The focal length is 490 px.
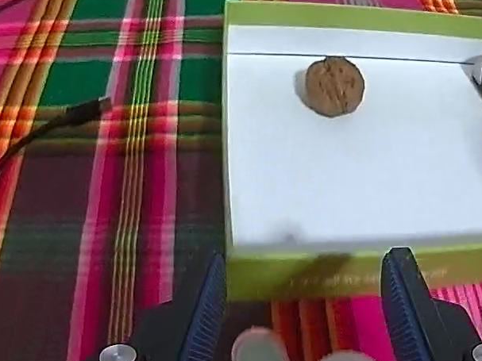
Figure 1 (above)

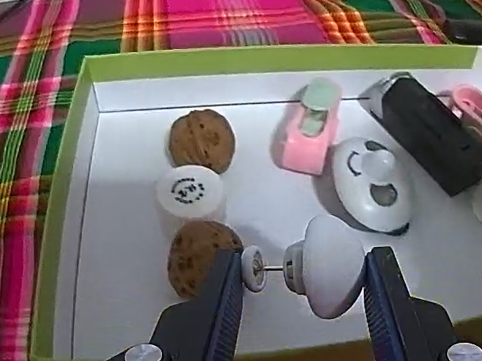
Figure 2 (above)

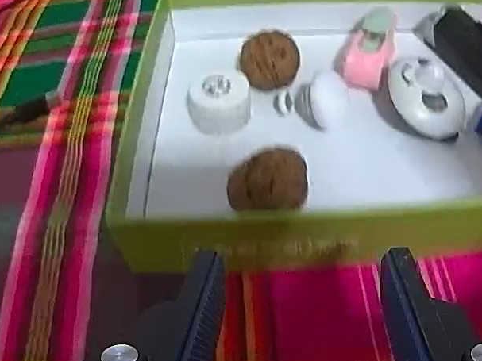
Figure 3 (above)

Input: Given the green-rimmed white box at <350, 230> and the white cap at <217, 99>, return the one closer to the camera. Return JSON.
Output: {"estimate": "green-rimmed white box"}
